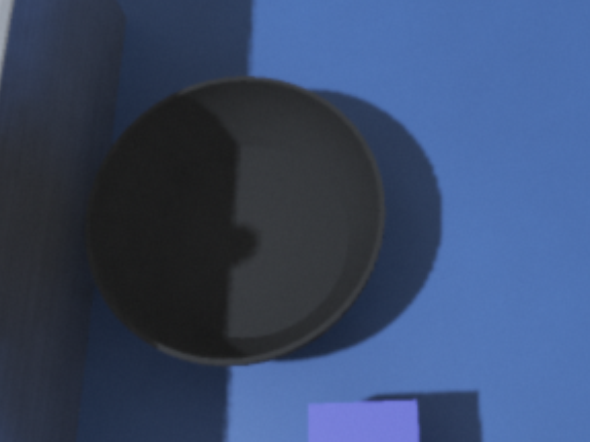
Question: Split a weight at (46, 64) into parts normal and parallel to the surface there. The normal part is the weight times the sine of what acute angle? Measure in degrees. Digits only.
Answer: 0

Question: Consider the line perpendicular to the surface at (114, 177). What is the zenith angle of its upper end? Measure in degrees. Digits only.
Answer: 78

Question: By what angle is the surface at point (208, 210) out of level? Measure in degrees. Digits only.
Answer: 0

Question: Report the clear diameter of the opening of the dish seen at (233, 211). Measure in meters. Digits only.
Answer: 0.08

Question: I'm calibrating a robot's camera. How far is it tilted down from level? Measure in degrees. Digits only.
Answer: 70

